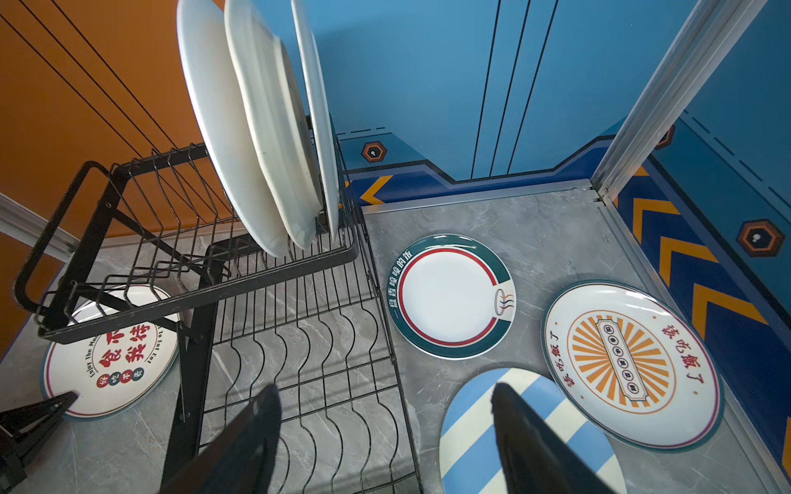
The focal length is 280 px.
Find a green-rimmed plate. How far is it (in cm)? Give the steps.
Location: (449, 295)
Opposite edges: (386, 296), (516, 296)
Apparent size = 516 - 386 = 130 px
Physical size: about 20.0 cm
Depth = focal length * physical size / apparent size = 280 * 20.0 / 130 = 43.1 cm
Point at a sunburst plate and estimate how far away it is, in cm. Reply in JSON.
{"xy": [621, 360], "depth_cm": 37.4}
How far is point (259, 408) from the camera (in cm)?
8.1
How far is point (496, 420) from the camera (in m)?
0.09
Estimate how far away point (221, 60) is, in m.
0.16
